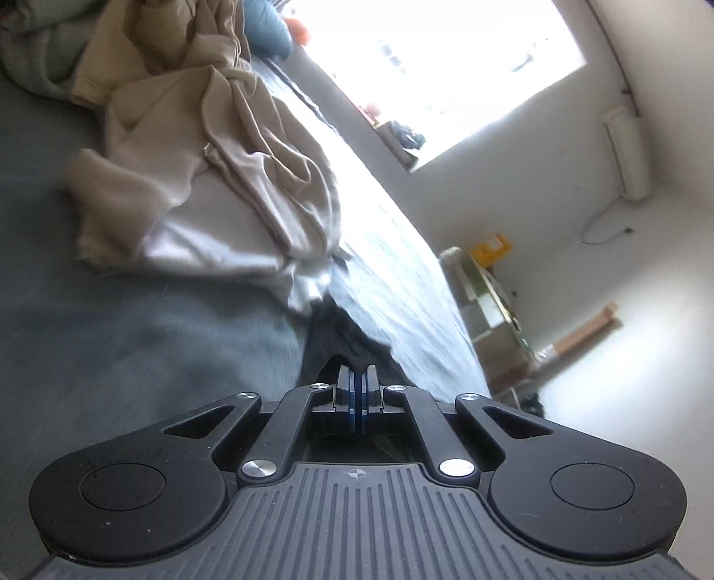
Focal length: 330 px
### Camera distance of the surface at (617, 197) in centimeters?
~204.8 cm.

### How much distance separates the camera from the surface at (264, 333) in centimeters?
~28.2 cm.

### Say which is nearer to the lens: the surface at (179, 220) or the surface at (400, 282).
The surface at (179, 220).

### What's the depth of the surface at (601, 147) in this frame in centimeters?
~182.7 cm.

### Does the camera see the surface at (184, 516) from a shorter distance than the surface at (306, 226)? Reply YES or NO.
YES.

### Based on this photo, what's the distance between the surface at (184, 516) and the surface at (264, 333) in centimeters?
~24.3 cm.

